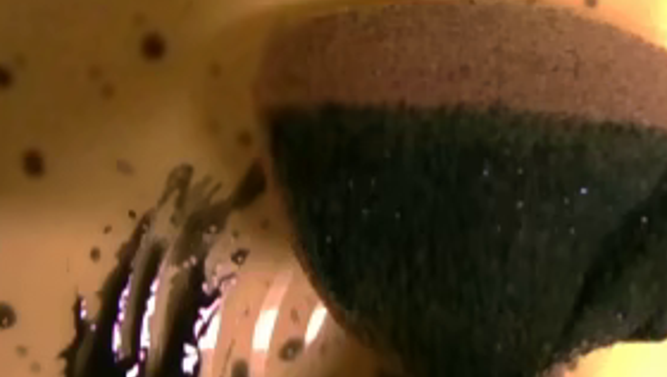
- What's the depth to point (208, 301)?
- Somewhere near 10.7 centimeters.
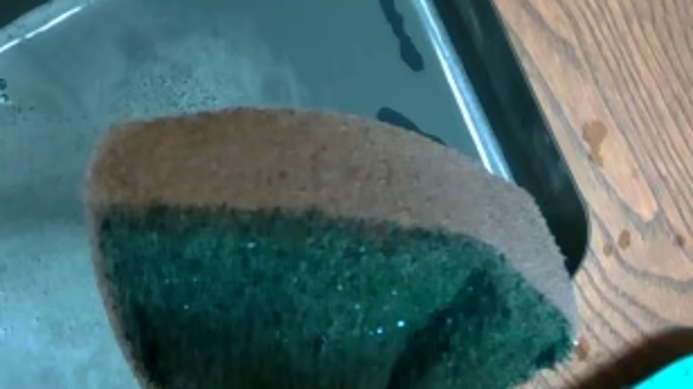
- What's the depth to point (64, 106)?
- Somewhere near 26.2 centimeters.
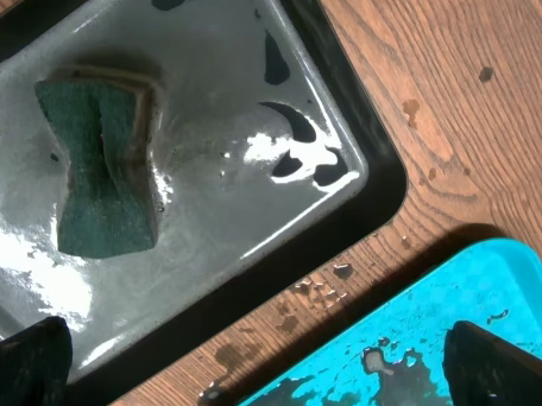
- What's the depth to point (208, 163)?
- Somewhere near 22.5 centimeters.
